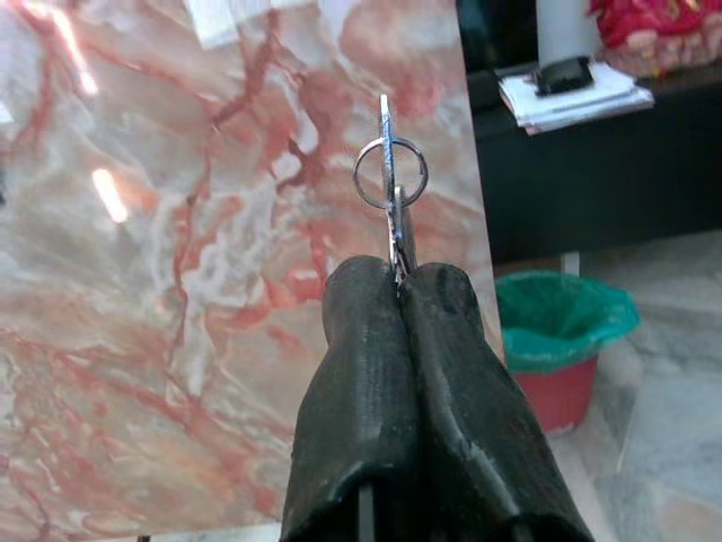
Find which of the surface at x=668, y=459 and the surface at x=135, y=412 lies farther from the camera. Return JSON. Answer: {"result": "surface at x=668, y=459"}
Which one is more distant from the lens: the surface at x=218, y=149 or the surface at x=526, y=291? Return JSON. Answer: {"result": "surface at x=526, y=291"}
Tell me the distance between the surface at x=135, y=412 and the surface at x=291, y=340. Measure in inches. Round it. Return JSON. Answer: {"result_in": 10}
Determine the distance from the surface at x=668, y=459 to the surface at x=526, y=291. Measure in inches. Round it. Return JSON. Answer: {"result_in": 16}
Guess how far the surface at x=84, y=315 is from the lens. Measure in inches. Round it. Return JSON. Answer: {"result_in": 19}
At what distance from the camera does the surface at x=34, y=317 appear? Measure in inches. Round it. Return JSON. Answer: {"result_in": 20}
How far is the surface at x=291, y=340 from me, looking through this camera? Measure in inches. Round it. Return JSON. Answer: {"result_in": 19}
